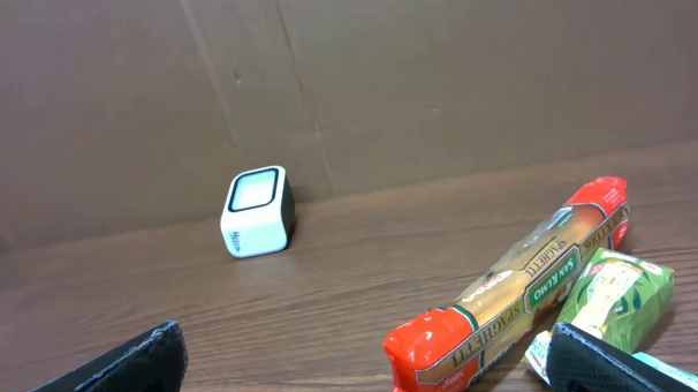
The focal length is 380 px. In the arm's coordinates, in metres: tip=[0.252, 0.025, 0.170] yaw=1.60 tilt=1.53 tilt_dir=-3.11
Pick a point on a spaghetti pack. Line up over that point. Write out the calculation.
Spaghetti pack: pixel (514, 296)
Going straight down, the gripper lands: below the picture
Gap right in the picture ~ 0.082 m
Gap up in the picture ~ 0.146 m
Picture right, in the arm's axes = (cos(yaw), sin(yaw)) = (cos(1.60), sin(1.60)) = (-0.029, 1.000)
Picture up, in the arm's axes = (-sin(yaw), cos(yaw)) = (-1.000, -0.029)
Move = gap right * picture right + gap up * picture up = 0.082 * (-0.029, 1.000) + 0.146 * (-1.000, -0.029) = (-0.148, 0.078) m
Target = tip + move = (0.252, 0.025) + (-0.148, 0.078) = (0.104, 0.103) m
Distance to move = sqrt((-0.148)**2 + 0.078**2) = 0.167 m
Already lined up (within 0.02 m)? 0.167 >= 0.02, so no
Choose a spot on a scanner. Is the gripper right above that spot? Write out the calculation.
Scanner: pixel (256, 212)
Going straight down, the gripper lands: below the picture
Gap right in the picture ~ -0.184 m
Gap up in the picture ~ 0.384 m
Picture right, in the arm's axes = (cos(yaw), sin(yaw)) = (cos(1.60), sin(1.60)) = (-0.029, 1.000)
Picture up, in the arm's axes = (-sin(yaw), cos(yaw)) = (-1.000, -0.029)
Move = gap right * picture right + gap up * picture up = -0.184 * (-0.029, 1.000) + 0.384 * (-1.000, -0.029) = (-0.379, -0.195) m
Target = tip + move = (0.252, 0.025) + (-0.379, -0.195) = (-0.127, -0.170) m
Distance to move = sqrt((-0.379)**2 + (-0.195)**2) = 0.426 m
Lined up (within 0.02 m)? 0.426 >= 0.02, so no
